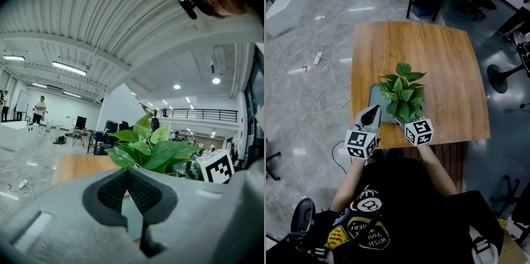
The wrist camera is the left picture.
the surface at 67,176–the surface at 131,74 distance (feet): 8.2
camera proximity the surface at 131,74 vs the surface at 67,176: surface at 67,176
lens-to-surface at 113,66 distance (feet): 6.3
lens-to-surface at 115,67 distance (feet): 6.5
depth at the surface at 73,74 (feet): 7.6
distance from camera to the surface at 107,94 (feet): 10.2
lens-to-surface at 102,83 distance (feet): 10.2
